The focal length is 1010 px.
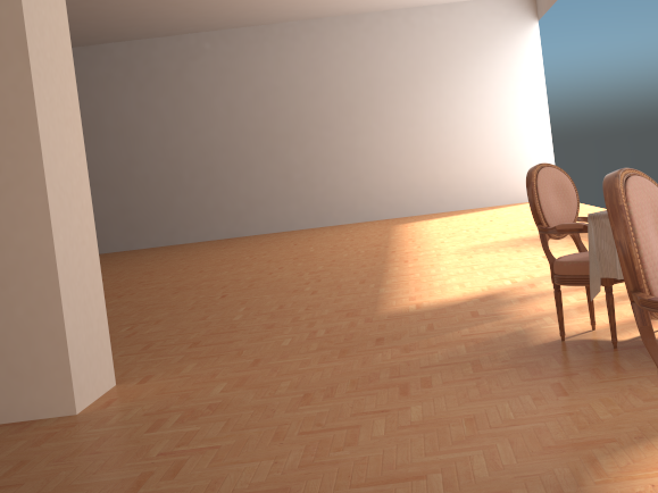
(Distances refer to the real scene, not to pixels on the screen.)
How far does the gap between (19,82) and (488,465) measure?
9.80 feet

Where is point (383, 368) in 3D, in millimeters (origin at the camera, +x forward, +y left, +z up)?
(5132, -279, -617)

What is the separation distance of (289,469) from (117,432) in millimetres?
1236

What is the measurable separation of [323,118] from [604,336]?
1467cm

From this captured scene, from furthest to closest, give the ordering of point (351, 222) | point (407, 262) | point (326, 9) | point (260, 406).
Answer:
1. point (351, 222)
2. point (326, 9)
3. point (407, 262)
4. point (260, 406)

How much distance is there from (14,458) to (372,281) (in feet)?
16.8

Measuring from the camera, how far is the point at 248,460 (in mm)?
3794

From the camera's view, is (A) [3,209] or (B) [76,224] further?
(B) [76,224]

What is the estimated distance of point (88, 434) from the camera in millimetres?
4596

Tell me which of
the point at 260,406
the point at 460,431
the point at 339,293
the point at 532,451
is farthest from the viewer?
the point at 339,293

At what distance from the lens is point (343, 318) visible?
23.1ft

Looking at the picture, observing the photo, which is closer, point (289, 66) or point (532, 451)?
point (532, 451)

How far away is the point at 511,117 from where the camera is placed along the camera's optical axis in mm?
19160

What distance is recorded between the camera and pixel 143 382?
223 inches

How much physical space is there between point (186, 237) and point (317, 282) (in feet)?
34.5

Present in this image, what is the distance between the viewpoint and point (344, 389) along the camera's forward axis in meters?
4.78

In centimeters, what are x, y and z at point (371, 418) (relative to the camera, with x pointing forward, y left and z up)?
(415, -17, -70)

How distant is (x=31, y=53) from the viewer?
4966 mm

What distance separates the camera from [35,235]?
197 inches

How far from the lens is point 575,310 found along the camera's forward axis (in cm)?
607

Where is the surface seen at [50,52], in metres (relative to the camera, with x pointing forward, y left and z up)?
(5.24, 1.41, 0.99)

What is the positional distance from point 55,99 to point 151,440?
1.91m

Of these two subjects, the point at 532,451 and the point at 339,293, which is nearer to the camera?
the point at 532,451
